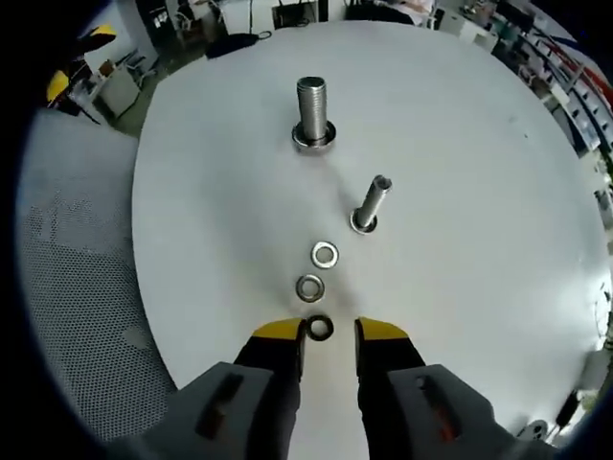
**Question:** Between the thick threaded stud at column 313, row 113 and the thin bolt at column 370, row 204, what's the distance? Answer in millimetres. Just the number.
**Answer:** 76

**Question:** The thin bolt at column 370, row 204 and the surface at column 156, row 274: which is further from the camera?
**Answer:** surface at column 156, row 274

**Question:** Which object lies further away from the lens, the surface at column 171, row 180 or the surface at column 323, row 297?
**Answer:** surface at column 171, row 180

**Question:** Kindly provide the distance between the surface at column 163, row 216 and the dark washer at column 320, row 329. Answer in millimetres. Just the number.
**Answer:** 174

